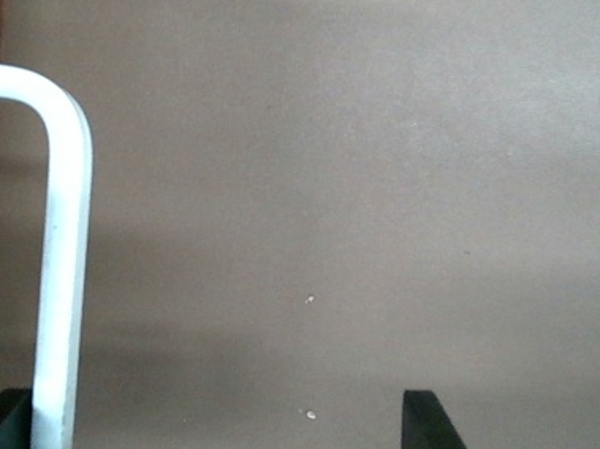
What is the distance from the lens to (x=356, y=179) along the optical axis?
28.6 centimetres

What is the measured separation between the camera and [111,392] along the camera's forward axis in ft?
0.935

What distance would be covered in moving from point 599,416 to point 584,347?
3.4 cm

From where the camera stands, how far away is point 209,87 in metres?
0.278

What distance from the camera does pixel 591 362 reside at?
0.300 meters

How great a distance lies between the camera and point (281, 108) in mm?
281

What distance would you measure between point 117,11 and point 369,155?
134mm

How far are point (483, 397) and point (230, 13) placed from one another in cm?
21.5

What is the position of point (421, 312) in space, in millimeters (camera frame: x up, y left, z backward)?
(-40, -56, -293)

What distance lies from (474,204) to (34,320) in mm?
212

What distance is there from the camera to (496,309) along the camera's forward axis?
29.5cm

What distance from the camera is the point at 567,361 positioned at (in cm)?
29.9

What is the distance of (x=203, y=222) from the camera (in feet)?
0.927

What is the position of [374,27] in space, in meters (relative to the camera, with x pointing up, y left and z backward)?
(0.091, -0.034, -0.282)

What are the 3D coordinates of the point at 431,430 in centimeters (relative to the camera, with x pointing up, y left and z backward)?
(-4.4, -2.8, -13.4)

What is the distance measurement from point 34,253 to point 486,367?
0.715 feet

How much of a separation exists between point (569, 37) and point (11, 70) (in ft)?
0.824

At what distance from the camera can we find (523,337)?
29.7cm
